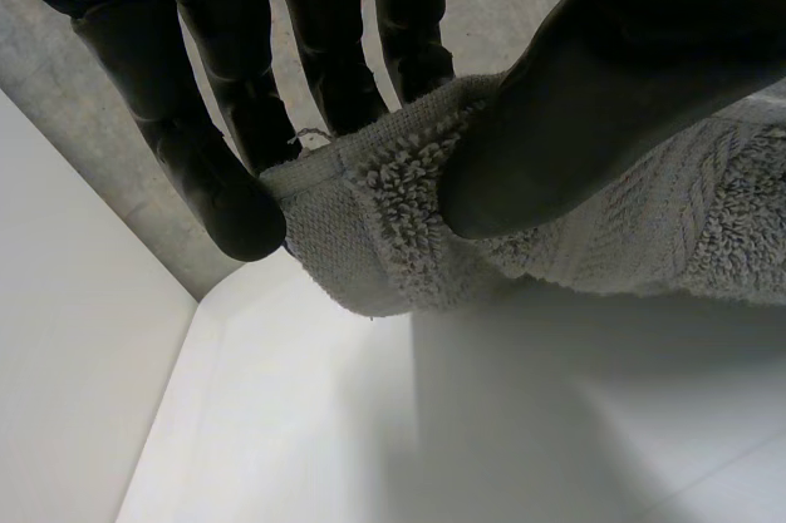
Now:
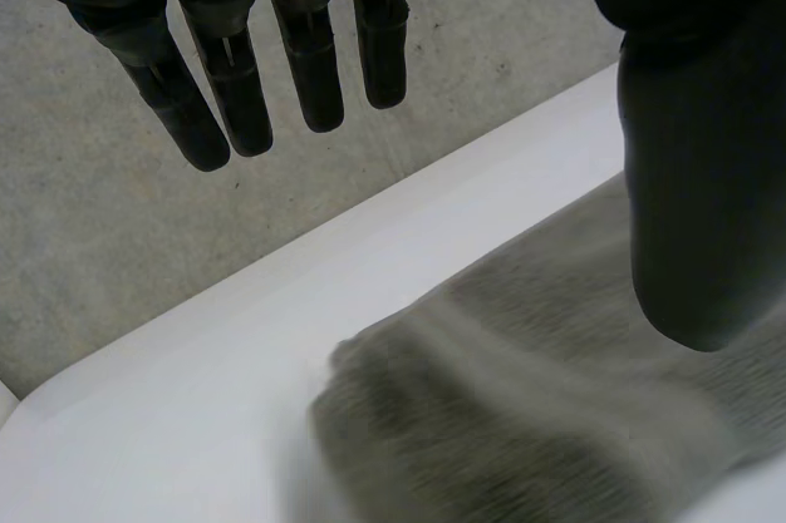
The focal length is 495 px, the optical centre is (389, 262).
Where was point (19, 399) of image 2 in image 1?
[197, 300]
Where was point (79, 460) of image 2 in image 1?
[276, 348]
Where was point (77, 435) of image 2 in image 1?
[265, 328]
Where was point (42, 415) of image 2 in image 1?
[224, 313]
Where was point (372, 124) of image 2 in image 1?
[515, 2]
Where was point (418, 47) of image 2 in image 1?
out of view
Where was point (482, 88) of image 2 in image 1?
out of view
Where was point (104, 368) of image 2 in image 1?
[269, 270]
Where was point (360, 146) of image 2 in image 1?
[502, 29]
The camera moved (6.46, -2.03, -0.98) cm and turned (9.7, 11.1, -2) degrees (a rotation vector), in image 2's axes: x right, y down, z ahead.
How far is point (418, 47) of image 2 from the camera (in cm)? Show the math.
Match in image 1: out of view, so can't triangulate
Depth by eye ≈ 68.1 cm
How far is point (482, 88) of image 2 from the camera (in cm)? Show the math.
Match in image 1: out of view, so can't triangulate
Depth by eye ≈ 72.8 cm
